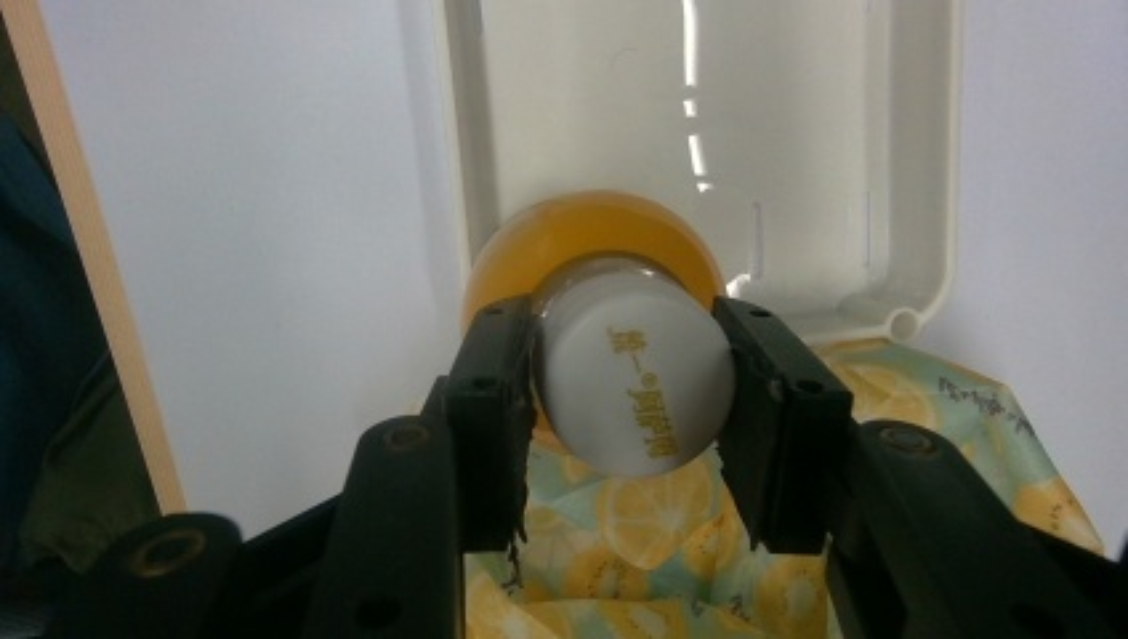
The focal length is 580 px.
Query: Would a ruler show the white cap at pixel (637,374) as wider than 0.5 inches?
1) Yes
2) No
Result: 1)
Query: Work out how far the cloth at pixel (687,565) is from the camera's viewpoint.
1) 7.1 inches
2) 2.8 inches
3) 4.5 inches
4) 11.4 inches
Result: 4)
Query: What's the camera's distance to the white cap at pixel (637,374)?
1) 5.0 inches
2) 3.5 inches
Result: 2)
